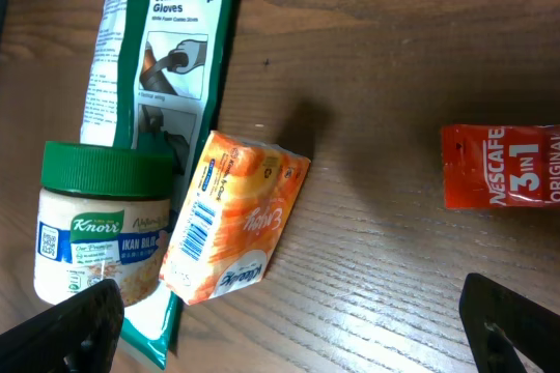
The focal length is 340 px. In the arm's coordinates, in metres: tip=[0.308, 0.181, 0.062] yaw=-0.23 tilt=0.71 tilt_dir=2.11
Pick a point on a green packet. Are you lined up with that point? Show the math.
Green packet: at (162, 37)
Going straight down, the gripper lands at: (366, 266)
Offset right in the image ≈ -0.125 m
Offset up in the image ≈ 0.135 m
Image right, in the arm's axes = (cos(yaw), sin(yaw)) = (cos(-0.23), sin(-0.23)) = (0.974, -0.228)
Image up, in the arm's axes = (-sin(yaw), cos(yaw)) = (0.228, 0.974)
Move = offset right × image right + offset up × image up = -0.125 × (0.974, -0.228) + 0.135 × (0.228, 0.974) = (-0.091, 0.160) m
Goal = tip + move = (0.308, 0.181) + (-0.091, 0.160) = (0.217, 0.341) m
Distance to move = √((-0.091)² + 0.160²) = 0.184 m
Lined up (within 0.02 m)? 0.184 ≥ 0.02, so no
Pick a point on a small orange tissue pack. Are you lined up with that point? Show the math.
Small orange tissue pack: at (250, 174)
Going straight down, the gripper lands at: (366, 266)
Offset right in the image ≈ -0.032 m
Offset up in the image ≈ 0.041 m
Image right, in the arm's axes = (cos(yaw), sin(yaw)) = (cos(-0.23), sin(-0.23)) = (0.974, -0.228)
Image up, in the arm's axes = (-sin(yaw), cos(yaw)) = (0.228, 0.974)
Move = offset right × image right + offset up × image up = -0.032 × (0.974, -0.228) + 0.041 × (0.228, 0.974) = (-0.022, 0.047) m
Goal = tip + move = (0.308, 0.181) + (-0.022, 0.047) = (0.286, 0.228) m
Distance to move = √((-0.022)² + 0.047²) = 0.052 m
Lined up (within 0.02 m)? 0.052 ≥ 0.02, so no
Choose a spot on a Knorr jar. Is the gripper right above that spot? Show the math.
Knorr jar: at (103, 219)
Going straight down, the gripper lands at: (366, 266)
Offset right in the image ≈ -0.112 m
Offset up in the image ≈ 0.021 m
Image right, in the arm's axes = (cos(yaw), sin(yaw)) = (cos(-0.23), sin(-0.23)) = (0.974, -0.228)
Image up, in the arm's axes = (-sin(yaw), cos(yaw)) = (0.228, 0.974)
Move = offset right × image right + offset up × image up = -0.112 × (0.974, -0.228) + 0.021 × (0.228, 0.974) = (-0.104, 0.046) m
Goal = tip + move = (0.308, 0.181) + (-0.104, 0.046) = (0.204, 0.227) m
Distance to move = √((-0.104)² + 0.046²) = 0.114 m
Lined up (within 0.02 m)? 0.114 ≥ 0.02, so no
